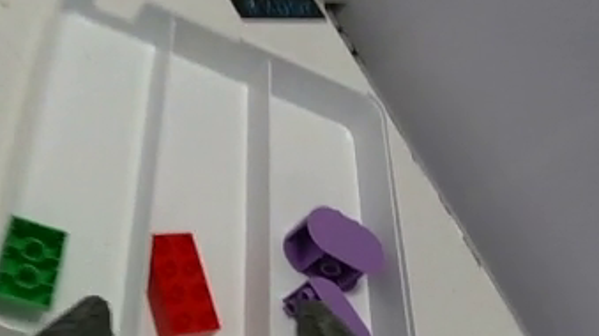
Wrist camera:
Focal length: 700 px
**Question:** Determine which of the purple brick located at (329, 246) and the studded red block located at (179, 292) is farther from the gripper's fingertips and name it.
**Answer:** The purple brick.

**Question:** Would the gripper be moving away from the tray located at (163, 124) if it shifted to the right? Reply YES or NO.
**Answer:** YES.

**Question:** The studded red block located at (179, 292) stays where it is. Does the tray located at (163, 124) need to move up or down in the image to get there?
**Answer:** Down.

